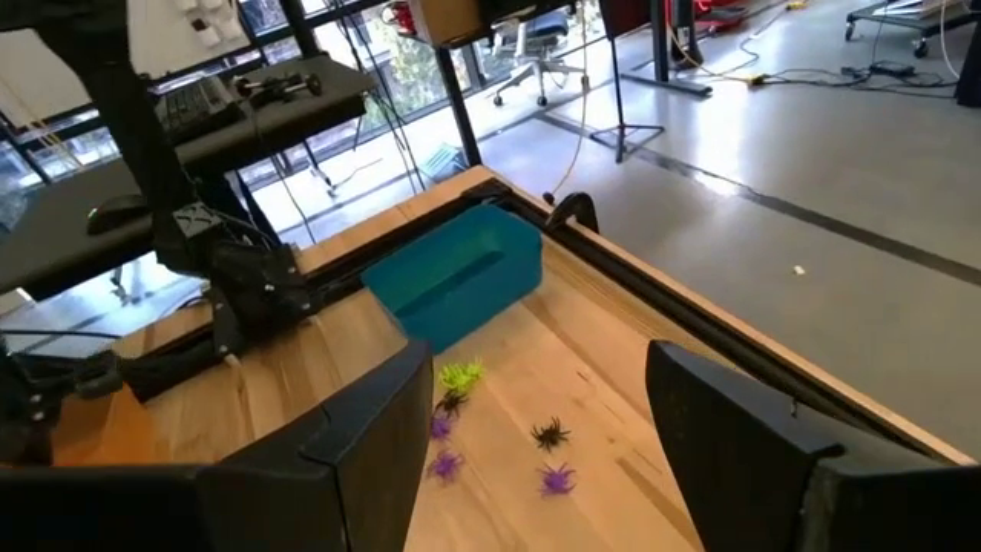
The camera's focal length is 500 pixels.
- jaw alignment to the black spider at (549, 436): 3 cm right; 22 cm down
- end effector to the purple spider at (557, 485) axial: 21 cm
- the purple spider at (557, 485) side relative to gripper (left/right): Right
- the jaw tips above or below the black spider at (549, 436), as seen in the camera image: Above
